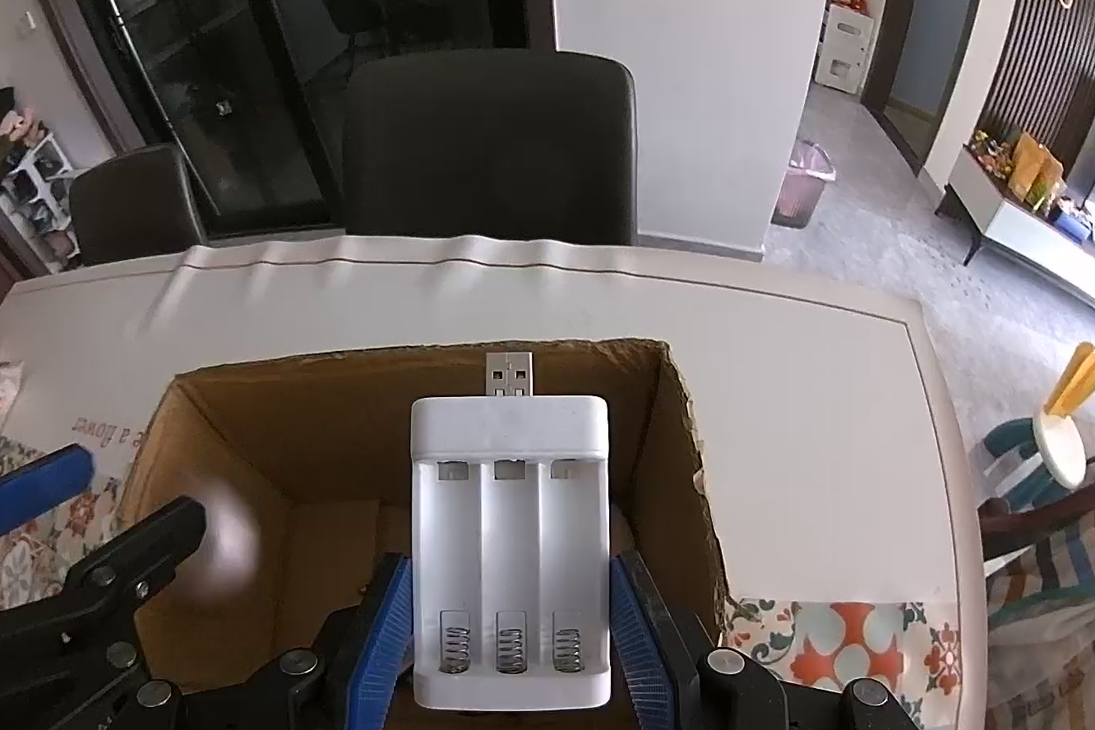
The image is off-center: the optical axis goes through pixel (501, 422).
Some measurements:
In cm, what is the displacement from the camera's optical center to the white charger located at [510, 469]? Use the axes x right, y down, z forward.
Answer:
[0.0, 0.8, 12.1]
